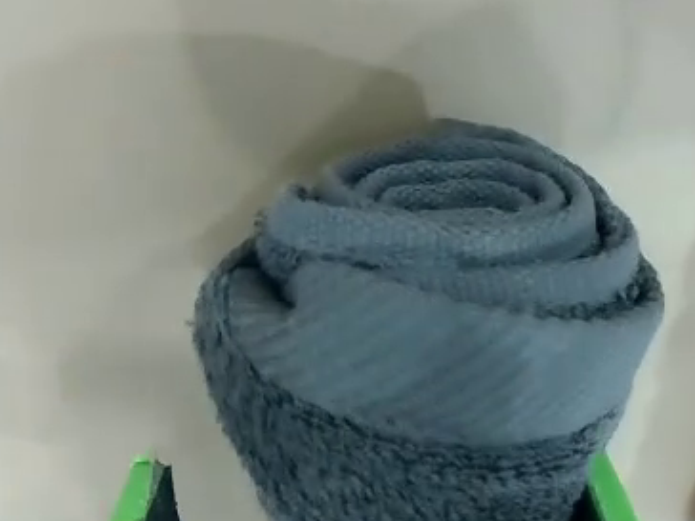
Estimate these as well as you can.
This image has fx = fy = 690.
Q: Could you tell me how far apart point (298, 16) and the dark grey towel near (436, 388) really are? Reply in plain English.
A: I get 7.8 cm.
Q: If you measured from the camera, would the dark grey towel near (436, 388) or point (533, 6) be closer? Reply in plain English.
A: The dark grey towel near (436, 388) is in front.
Q: Where along the depth axis is point (298, 16), counting from the camera? Reply in plain English.
A: Somewhere near 13.1 cm.
Q: What is the Euclidean distance between point (581, 132) and point (168, 172)? Reply in plain English.
A: ~9.8 cm
